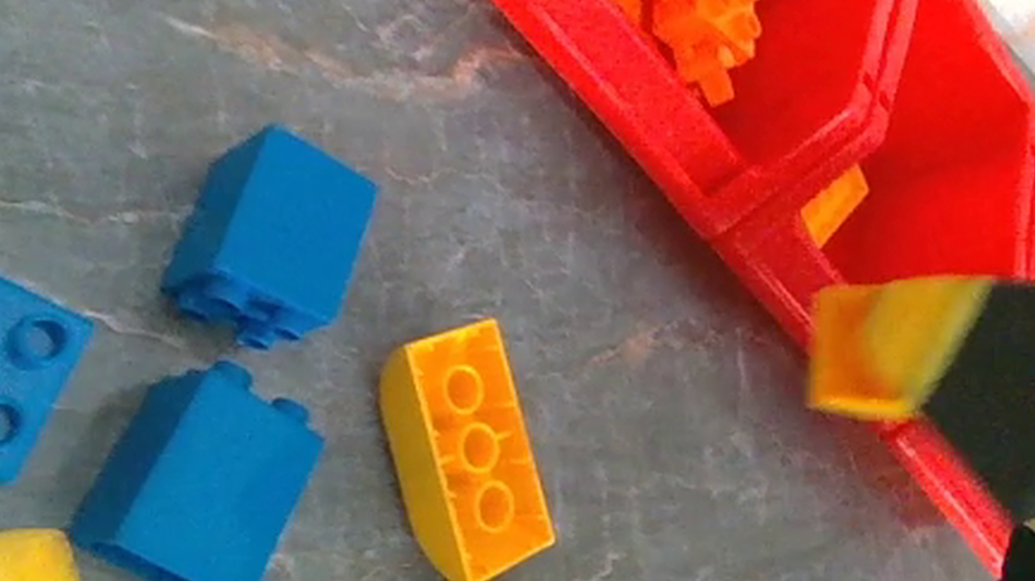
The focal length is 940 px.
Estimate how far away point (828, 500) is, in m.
0.392
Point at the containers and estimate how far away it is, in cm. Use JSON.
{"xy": [605, 99], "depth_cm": 30.5}
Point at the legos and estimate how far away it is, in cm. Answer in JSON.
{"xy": [467, 450], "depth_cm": 25.7}
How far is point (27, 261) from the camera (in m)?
0.206
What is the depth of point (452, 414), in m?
0.248
